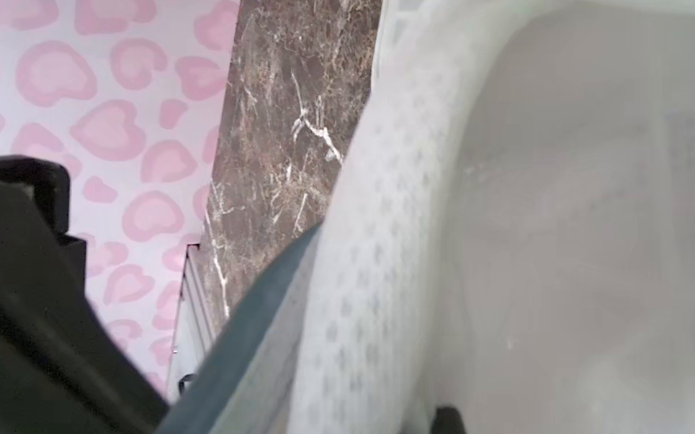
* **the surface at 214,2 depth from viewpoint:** 58 cm
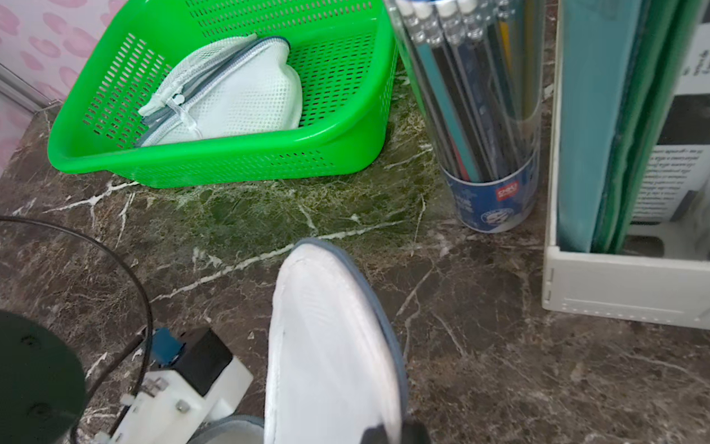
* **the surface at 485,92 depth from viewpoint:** 17 cm
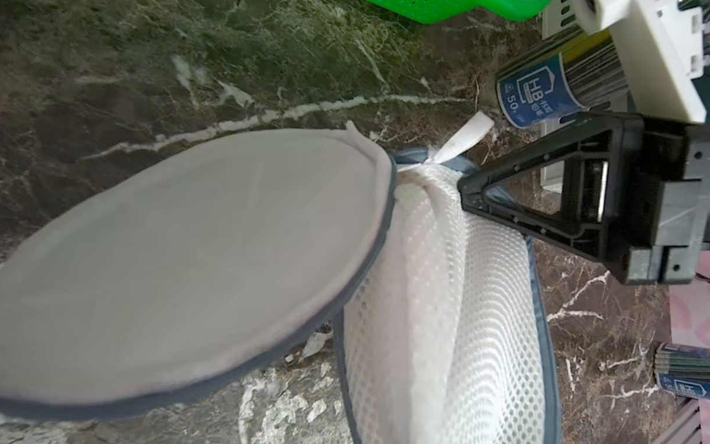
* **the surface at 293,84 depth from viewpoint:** 28 cm
